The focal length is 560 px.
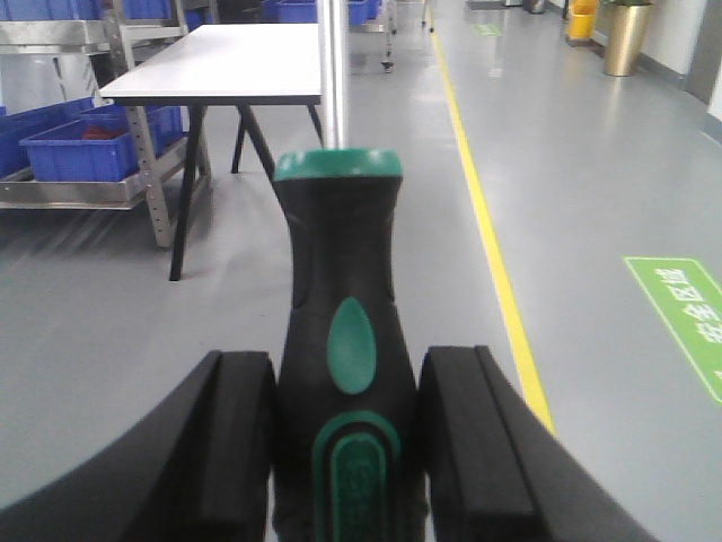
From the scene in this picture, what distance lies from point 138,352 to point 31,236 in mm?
1013

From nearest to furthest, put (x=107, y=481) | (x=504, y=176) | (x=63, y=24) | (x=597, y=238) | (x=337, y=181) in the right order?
(x=107, y=481)
(x=337, y=181)
(x=63, y=24)
(x=597, y=238)
(x=504, y=176)

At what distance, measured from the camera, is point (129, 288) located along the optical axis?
6.544ft

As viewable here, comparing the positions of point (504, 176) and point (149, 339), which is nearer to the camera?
point (149, 339)

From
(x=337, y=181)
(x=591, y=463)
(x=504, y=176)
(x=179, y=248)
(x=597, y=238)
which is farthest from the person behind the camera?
(x=504, y=176)

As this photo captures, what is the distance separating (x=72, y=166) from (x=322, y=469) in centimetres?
208.5

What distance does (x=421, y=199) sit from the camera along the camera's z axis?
256.5cm

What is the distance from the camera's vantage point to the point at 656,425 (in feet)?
4.671

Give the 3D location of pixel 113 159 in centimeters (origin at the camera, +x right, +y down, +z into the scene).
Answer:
(-80.2, -29.8, 190.8)

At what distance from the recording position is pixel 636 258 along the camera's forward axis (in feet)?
6.900

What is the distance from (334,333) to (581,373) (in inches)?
65.25

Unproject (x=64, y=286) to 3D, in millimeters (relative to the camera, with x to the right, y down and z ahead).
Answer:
(-1018, 140, 2011)

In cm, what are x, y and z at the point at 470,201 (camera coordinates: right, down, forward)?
(55.4, -20.7, 253.5)

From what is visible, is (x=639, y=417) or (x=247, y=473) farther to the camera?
(x=639, y=417)

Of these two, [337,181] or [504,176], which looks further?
[504,176]

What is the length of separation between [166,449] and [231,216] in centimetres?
243.7

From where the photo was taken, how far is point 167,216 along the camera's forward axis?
2.157m

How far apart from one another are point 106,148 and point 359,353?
6.567 ft

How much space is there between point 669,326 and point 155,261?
1.798m

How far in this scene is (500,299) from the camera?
188.5cm

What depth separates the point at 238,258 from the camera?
2.148 meters

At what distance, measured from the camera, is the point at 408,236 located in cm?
226.7

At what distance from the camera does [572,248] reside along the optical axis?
2165 millimetres
